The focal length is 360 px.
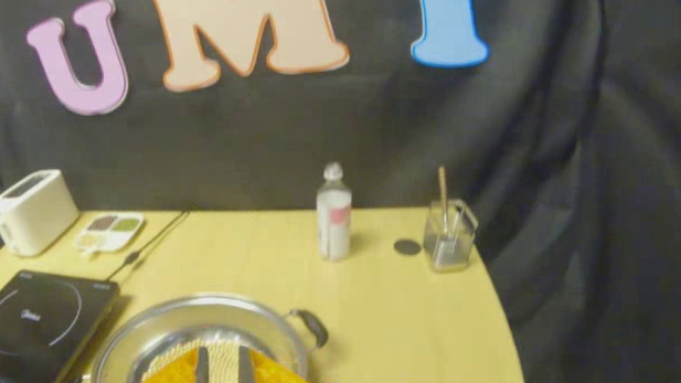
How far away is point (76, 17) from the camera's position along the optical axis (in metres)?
0.487

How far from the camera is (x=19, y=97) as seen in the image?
549 millimetres

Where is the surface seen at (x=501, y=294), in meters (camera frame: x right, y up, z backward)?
(0.469, -0.297, -0.869)

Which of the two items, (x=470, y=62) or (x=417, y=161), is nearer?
(x=470, y=62)

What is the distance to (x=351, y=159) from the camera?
29.08 inches

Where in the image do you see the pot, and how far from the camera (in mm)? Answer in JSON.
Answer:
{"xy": [199, 330], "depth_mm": 449}

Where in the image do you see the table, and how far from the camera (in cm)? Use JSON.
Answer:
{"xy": [425, 349], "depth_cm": 45.4}

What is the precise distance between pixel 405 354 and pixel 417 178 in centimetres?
43.1

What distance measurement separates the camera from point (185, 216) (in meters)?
0.793

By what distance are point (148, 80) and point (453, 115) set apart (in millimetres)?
622

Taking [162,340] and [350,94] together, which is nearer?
[162,340]

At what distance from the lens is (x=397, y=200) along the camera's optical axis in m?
0.797

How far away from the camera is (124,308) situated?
49.7 cm

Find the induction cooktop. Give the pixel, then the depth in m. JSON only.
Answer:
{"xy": [28, 340], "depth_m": 0.331}

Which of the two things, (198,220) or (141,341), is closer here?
(141,341)

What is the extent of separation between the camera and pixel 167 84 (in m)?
0.614

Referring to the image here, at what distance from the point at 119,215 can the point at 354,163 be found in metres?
0.604

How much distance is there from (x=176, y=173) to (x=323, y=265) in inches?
15.91

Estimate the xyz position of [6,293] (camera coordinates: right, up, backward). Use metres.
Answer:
(-0.603, -0.223, -0.409)

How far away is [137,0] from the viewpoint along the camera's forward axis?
1.664 feet
